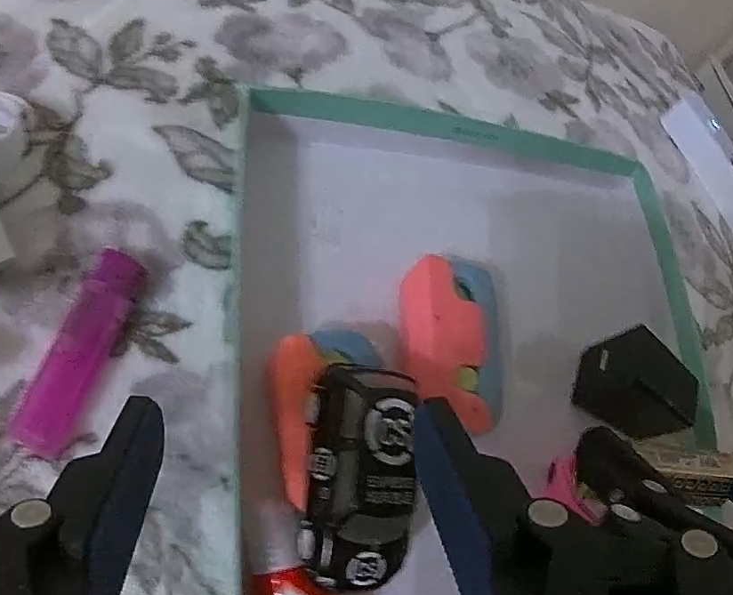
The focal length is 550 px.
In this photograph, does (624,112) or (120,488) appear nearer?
(120,488)

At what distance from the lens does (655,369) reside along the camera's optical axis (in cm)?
21.6

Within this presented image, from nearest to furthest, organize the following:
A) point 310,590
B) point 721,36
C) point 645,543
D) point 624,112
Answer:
1. point 645,543
2. point 310,590
3. point 624,112
4. point 721,36

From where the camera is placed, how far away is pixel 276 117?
22.9 cm

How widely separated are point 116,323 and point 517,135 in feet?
0.675

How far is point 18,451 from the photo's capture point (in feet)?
0.518

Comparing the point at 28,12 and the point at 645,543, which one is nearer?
the point at 645,543

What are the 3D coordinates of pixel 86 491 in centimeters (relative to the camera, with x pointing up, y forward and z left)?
(-3.3, 7.8, 4.5)

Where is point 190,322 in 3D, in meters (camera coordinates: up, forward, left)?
(-0.010, 0.199, 0.066)

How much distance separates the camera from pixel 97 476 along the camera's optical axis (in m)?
0.082

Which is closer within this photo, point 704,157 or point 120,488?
point 120,488

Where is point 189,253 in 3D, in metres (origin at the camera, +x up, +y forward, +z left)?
(0.017, 0.209, 0.070)

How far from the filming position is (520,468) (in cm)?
22.1

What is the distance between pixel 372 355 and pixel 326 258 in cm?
5.1

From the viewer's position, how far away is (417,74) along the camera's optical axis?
0.965 ft

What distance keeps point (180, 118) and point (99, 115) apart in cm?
3.8

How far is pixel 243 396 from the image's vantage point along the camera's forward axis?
0.632 feet

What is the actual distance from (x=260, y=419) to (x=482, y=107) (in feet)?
0.717

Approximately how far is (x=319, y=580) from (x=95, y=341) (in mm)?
111

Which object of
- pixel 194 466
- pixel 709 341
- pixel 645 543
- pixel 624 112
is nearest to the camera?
pixel 645 543

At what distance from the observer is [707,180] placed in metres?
0.368

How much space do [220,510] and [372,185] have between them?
154 mm

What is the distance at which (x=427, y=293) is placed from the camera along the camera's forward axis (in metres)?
0.212
